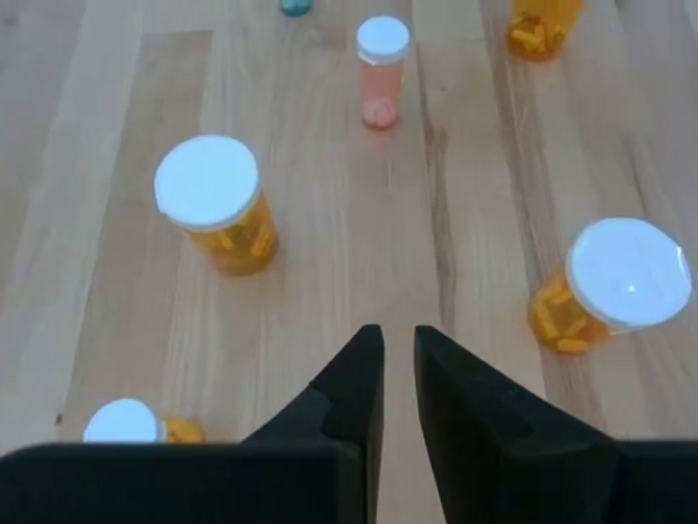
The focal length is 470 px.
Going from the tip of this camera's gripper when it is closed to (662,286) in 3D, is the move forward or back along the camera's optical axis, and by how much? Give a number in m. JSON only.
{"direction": "forward", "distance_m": 0.063}

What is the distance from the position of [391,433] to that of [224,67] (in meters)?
0.251

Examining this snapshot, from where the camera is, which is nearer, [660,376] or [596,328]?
[596,328]

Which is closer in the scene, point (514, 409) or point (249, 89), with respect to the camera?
point (514, 409)

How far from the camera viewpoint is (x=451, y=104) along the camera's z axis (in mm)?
294

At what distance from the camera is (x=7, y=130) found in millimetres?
299

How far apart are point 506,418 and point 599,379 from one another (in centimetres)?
19.3

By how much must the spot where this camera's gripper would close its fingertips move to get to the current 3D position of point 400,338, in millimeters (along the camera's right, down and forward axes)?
(14, 18, 128)

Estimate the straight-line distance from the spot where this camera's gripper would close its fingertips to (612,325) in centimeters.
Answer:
10.6

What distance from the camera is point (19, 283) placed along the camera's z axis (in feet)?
0.844

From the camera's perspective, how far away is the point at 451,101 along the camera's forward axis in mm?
295

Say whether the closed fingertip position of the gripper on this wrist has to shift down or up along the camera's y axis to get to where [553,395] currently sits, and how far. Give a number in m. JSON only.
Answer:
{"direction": "down", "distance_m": 0.044}

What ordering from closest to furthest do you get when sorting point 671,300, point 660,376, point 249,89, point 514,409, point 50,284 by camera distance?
1. point 514,409
2. point 671,300
3. point 660,376
4. point 50,284
5. point 249,89

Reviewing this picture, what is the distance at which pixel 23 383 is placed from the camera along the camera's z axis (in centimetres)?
23.5

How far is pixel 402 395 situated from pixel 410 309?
0.143 feet

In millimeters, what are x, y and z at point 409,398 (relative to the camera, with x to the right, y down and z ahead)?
(29, 65, 225)

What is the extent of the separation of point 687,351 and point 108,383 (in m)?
0.288

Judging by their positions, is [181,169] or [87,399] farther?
[87,399]

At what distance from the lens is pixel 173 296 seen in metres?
0.251

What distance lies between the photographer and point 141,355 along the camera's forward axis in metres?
0.239

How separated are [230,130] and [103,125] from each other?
0.081 meters

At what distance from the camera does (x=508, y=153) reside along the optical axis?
27.8 cm

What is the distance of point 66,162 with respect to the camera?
28.8 centimetres

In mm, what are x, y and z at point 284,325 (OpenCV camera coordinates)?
(-33, 32, 242)

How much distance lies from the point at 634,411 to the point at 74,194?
32.2 centimetres

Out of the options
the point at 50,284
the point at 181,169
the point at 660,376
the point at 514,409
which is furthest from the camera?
the point at 50,284

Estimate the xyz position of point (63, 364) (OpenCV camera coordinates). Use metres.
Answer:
(-0.144, 0.052, 0.238)
